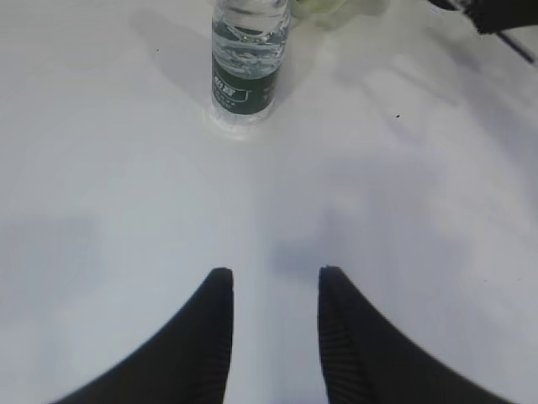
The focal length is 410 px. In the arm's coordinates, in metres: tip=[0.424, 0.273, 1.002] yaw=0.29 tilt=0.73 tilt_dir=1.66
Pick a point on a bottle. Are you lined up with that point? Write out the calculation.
Bottle: at (250, 59)
Going straight down, the gripper lands at: (222, 324)
Error right in the image ≈ 0.005 m
Error up in the image ≈ 0.185 m
Image right, in the arm's axes = (cos(yaw), sin(yaw)) = (cos(0.29), sin(0.29)) = (0.958, 0.286)
Image up, in the arm's axes = (-sin(yaw), cos(yaw)) = (-0.286, 0.958)
Move = error right × image right + error up × image up = 0.005 × (0.958, 0.286) + 0.185 × (-0.286, 0.958) = (-0.048, 0.179) m
New position = tip + move = (0.424, 0.273) + (-0.048, 0.179) = (0.376, 0.452) m
Length of the move = √((-0.048)² + 0.179²) = 0.185 m
Lined up (within 0.02 m)? 0.185 ≥ 0.02, so no
